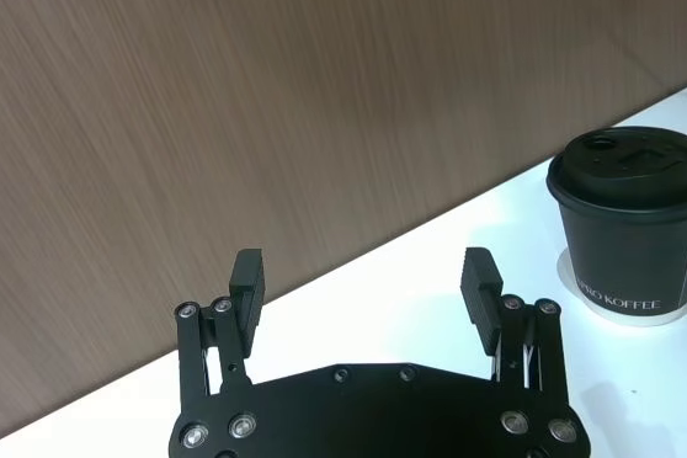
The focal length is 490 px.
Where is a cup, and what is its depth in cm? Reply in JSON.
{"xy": [637, 224], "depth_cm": 25.3}
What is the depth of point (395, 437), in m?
0.114
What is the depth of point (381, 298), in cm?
38.8
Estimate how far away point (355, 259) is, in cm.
44.5
